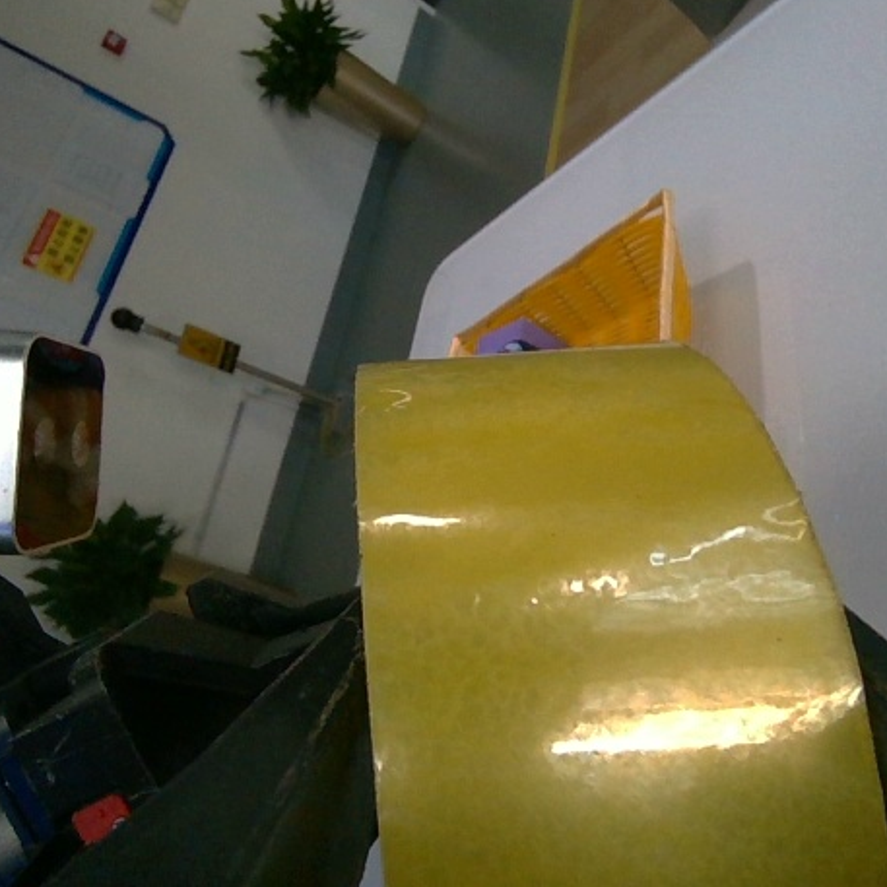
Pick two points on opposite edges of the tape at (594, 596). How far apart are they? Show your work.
Real span ≈ 4.7 cm
Opposite edges: (365, 639), (844, 610)
Span in the image = sqrt((844 - 365)^2 + (639 - 610)^2) = 480 px
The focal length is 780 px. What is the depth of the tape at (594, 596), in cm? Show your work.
Distance = focal length * real span / span in the image = 780 * 4.7 / 480 = 7.6 cm
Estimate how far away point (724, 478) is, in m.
0.09
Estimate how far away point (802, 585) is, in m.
0.08
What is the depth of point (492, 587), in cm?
7.7
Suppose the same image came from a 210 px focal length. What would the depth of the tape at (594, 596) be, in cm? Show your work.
Distance = focal length * real span / span in the image = 210 * 4.7 / 480 = 2.1 cm
